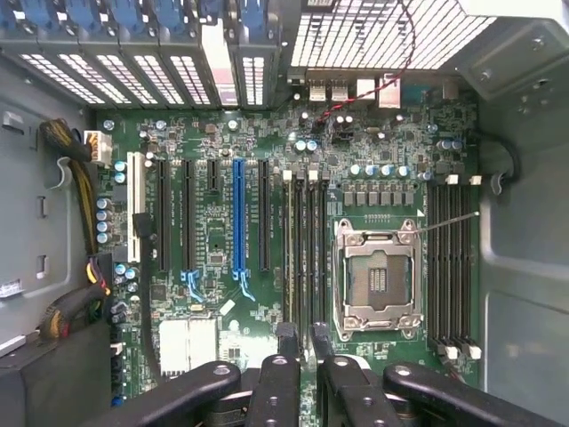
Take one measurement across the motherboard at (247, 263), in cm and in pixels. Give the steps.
Physical size ≈ 30.5 cm
Edges: (115, 275), (476, 245)
Size in pixels = √((476 − 115)² + (275 − 245)²) = 362 px
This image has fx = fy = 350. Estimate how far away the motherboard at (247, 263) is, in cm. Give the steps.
Distance = focal length × physical size / size in pixels = 350 × 30.5 / 362 = 29.5 cm
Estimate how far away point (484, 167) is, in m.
0.299
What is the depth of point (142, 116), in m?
0.284
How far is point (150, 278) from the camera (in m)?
0.285
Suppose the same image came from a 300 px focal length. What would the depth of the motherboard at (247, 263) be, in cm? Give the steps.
Distance = focal length × physical size / size in pixels = 300 × 30.5 / 362 = 25.3 cm
